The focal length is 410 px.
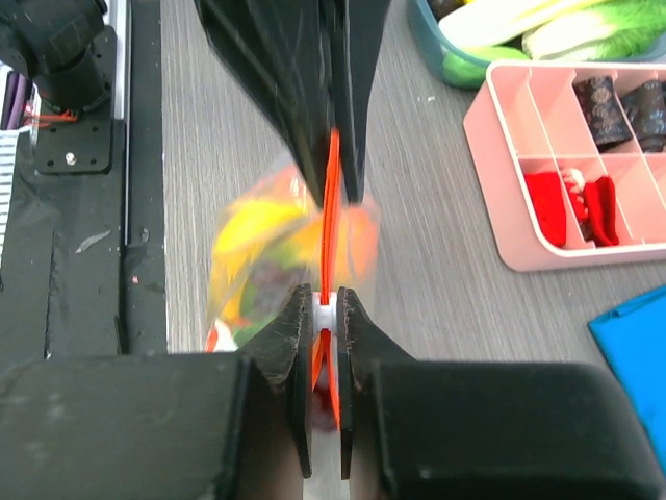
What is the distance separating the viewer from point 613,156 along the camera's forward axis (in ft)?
1.501

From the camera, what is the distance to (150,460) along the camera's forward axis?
0.099 feet

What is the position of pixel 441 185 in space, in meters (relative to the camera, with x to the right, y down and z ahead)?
(0.127, -0.075, 0.483)

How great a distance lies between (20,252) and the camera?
0.378m

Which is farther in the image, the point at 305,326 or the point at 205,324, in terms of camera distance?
the point at 205,324

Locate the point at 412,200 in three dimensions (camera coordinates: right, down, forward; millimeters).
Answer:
(90, -56, 470)

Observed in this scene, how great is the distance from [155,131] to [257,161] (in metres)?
0.120

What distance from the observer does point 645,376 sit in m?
0.418

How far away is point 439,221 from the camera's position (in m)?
0.466

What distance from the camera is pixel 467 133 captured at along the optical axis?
506 millimetres

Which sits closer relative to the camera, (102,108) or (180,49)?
(102,108)

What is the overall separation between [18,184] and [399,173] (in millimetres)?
399

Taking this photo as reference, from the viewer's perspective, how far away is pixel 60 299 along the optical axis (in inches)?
14.59

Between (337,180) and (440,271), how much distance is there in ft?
1.083

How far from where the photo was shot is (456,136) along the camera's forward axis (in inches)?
20.21

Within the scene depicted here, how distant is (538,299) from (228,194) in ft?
1.181

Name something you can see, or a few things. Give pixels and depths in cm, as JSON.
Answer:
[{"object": "white slider", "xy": [328, 310], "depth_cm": 14.1}, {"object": "strip", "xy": [333, 214], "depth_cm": 13.9}]

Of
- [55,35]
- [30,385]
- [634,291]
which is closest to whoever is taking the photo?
[30,385]
